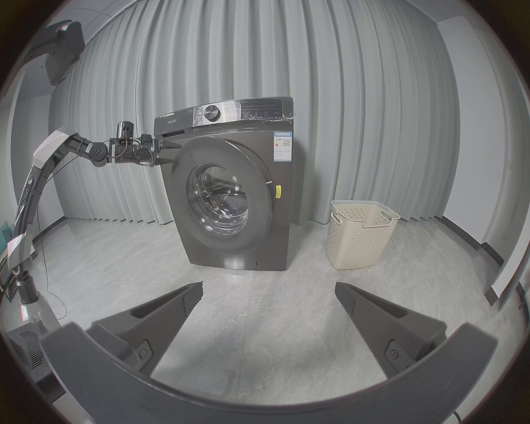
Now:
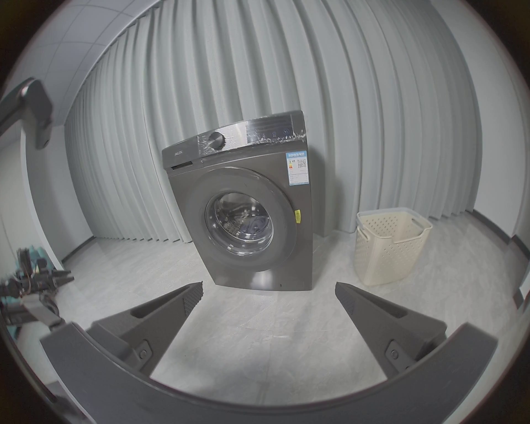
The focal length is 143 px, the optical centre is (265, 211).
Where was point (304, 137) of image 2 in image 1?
[291, 119]
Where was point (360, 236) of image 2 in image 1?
[333, 221]
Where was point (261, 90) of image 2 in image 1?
[256, 80]
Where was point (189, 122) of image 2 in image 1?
[180, 101]
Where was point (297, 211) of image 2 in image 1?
[278, 186]
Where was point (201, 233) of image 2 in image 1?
[182, 205]
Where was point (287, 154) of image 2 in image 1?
[275, 133]
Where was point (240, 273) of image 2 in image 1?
[216, 252]
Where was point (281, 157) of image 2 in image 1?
[269, 135]
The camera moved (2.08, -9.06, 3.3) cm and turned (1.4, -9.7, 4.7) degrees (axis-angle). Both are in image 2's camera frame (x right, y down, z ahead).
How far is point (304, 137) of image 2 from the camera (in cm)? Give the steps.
Match in image 1: (291, 119)
Lens distortion: too large to triangulate
Depth by eye ≈ 39.8 cm
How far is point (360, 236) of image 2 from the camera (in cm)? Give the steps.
Match in image 1: (333, 221)
Lens distortion: too large to triangulate
Depth by eye ≈ 66.6 cm
